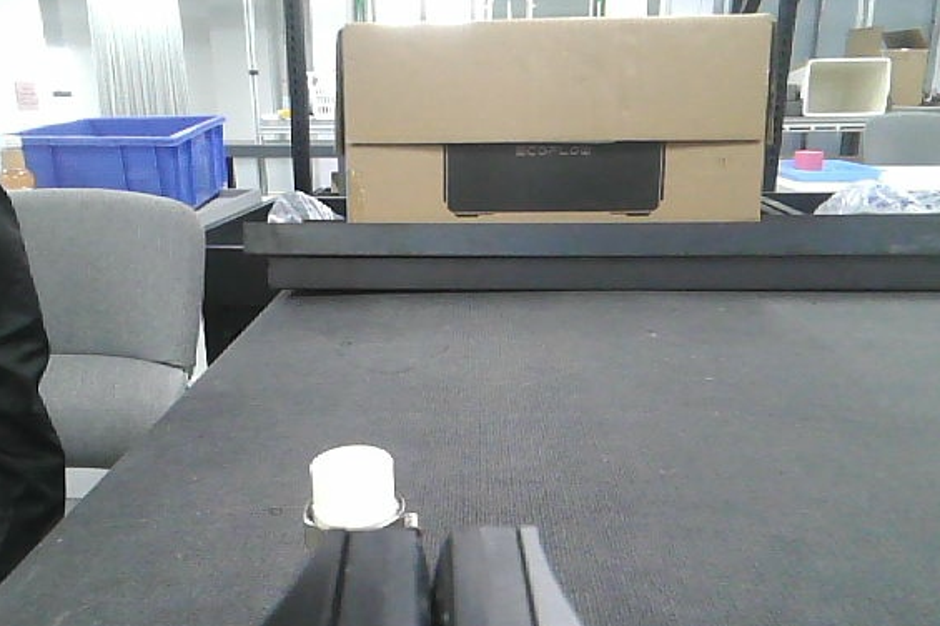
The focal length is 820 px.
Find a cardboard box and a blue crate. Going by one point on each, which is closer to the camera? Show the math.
Cardboard box: pixel (556, 85), depth ≈ 91.3 cm
Blue crate: pixel (128, 152), depth ≈ 169.4 cm
Compare the depths: 91.3 < 169.4
Answer: cardboard box
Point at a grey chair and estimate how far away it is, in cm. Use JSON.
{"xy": [112, 303], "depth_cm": 134.1}
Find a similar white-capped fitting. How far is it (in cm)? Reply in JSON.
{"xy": [355, 490], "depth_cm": 35.5}
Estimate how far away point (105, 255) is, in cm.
131.8
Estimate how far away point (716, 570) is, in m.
0.398
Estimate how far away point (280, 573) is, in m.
0.418
